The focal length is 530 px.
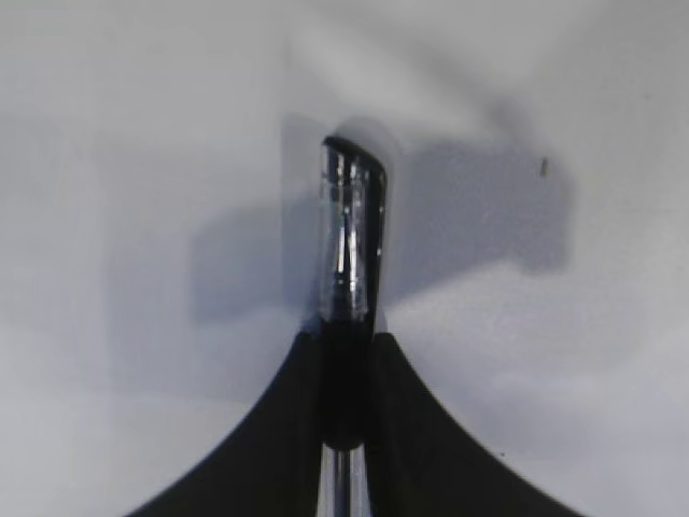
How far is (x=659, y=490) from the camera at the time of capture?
0.464ft

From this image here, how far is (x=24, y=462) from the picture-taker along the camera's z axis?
0.403 ft

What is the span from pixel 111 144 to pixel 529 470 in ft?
0.41

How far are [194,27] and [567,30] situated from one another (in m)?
0.07

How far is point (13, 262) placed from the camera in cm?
10.9

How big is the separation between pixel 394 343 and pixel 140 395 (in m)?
0.06

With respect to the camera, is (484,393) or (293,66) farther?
(484,393)

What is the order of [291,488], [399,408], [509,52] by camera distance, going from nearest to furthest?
[291,488]
[399,408]
[509,52]

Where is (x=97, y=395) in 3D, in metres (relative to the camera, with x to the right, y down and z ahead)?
(-0.056, 0.035, 0.119)

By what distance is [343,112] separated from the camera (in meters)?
0.11

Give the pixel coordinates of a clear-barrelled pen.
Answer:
[351, 241]

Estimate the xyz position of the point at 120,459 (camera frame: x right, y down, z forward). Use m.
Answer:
(-0.053, 0.052, 0.125)

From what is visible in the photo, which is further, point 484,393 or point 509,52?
point 484,393

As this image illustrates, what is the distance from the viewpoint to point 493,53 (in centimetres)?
10.5

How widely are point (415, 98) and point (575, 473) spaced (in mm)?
104

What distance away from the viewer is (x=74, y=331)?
4.51 inches

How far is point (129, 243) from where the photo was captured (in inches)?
4.33

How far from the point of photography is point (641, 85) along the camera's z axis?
10.9cm
